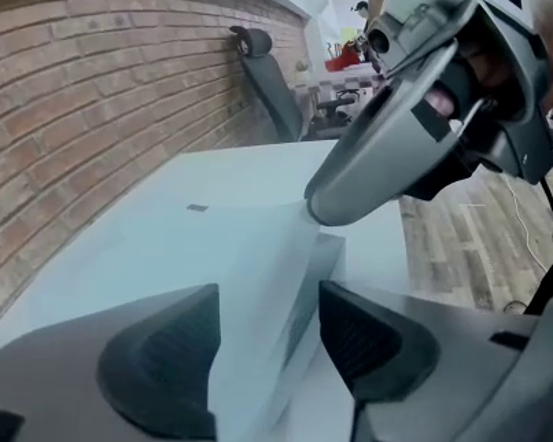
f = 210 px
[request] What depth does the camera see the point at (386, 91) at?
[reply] About 11 cm
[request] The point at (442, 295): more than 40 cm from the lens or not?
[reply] Yes
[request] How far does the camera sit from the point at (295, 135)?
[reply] About 98 cm
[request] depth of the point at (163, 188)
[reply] About 45 cm
